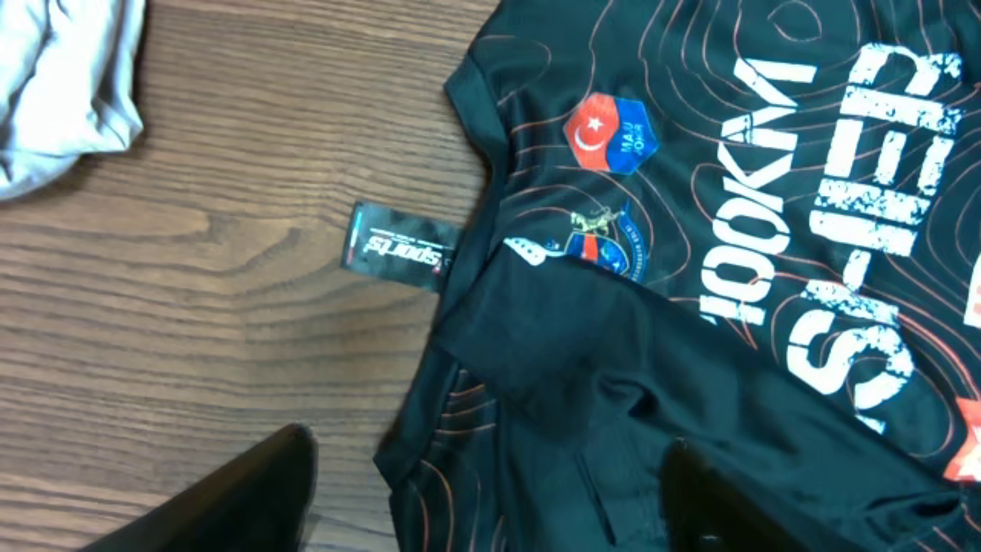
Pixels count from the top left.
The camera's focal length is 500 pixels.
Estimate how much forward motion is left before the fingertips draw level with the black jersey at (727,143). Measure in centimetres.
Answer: ~15.3 centimetres
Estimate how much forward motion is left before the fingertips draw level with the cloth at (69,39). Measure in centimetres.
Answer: ~13.8 centimetres
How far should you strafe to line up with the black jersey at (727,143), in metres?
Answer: Right by 0.105 metres
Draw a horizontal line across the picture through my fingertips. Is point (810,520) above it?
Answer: No
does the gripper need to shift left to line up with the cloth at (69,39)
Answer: Yes
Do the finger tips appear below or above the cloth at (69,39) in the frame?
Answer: Below
